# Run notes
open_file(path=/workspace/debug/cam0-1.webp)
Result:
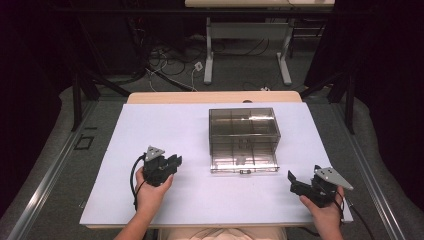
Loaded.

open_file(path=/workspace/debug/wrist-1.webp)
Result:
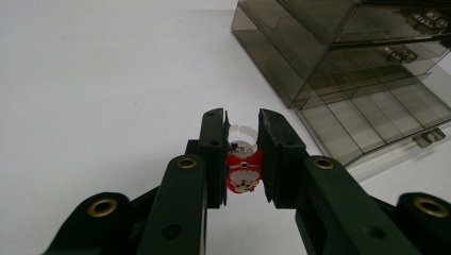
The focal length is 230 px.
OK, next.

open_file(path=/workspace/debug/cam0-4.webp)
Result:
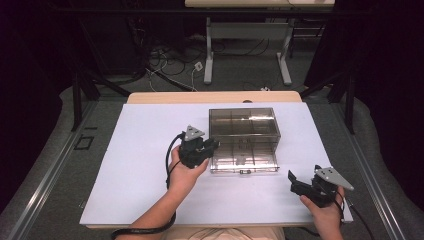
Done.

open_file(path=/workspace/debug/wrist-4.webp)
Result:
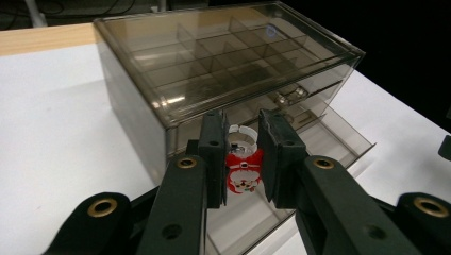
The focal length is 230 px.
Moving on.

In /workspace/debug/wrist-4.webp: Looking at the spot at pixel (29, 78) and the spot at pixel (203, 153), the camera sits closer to the spot at pixel (203, 153).
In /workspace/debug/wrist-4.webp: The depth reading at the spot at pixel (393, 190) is 26.6 centimeters.
